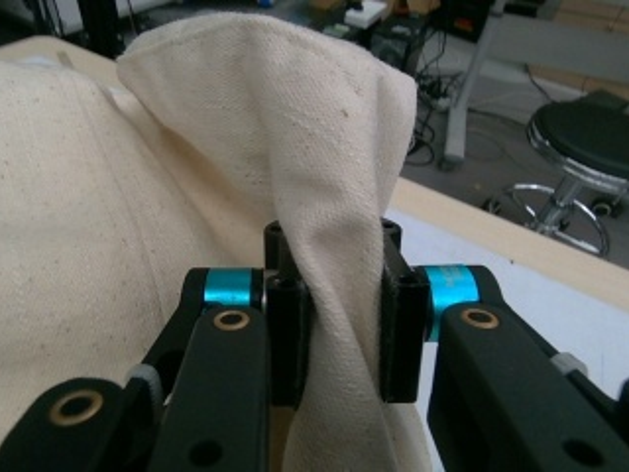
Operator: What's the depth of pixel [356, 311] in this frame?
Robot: Around 88 mm.
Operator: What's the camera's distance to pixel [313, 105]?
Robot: Its depth is about 91 mm.
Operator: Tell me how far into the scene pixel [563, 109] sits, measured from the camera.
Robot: The depth is 1091 mm.
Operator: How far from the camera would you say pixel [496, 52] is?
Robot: I'd say 1690 mm.
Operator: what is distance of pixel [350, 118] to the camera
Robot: Depth: 91 mm.
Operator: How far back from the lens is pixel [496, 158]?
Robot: Maybe 1749 mm.
